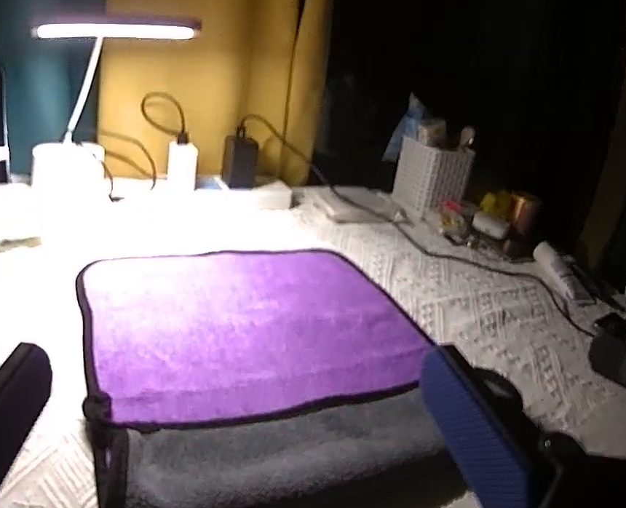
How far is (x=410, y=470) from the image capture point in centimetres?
25.8

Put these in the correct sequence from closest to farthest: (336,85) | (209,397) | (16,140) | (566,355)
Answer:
(209,397), (566,355), (16,140), (336,85)

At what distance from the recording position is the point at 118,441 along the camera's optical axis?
21.7 cm

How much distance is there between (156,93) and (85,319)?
0.35 metres

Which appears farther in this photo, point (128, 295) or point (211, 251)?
point (211, 251)

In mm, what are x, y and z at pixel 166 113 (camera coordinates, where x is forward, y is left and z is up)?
(567, 198, 193)

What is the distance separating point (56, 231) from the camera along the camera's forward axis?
0.43 m

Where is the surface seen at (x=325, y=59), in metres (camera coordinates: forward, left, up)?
(0.610, -0.025, 0.283)

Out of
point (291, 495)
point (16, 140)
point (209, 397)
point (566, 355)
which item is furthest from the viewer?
point (16, 140)

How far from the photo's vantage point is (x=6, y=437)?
72 millimetres

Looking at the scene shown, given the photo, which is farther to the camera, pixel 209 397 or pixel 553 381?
pixel 553 381

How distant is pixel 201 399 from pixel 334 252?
285 mm

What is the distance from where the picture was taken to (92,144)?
0.55m

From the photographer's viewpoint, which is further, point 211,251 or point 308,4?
point 308,4

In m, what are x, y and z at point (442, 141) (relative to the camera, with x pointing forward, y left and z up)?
(0.682, -0.212, 0.175)

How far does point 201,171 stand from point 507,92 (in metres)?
0.69

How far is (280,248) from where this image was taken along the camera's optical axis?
529mm

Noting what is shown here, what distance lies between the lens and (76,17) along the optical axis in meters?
0.28

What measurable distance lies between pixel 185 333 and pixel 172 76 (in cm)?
37.0

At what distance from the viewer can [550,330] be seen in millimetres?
466

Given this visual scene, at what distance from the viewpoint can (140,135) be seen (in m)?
0.57

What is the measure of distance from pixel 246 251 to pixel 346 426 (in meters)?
0.25

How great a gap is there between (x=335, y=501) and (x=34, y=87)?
565mm
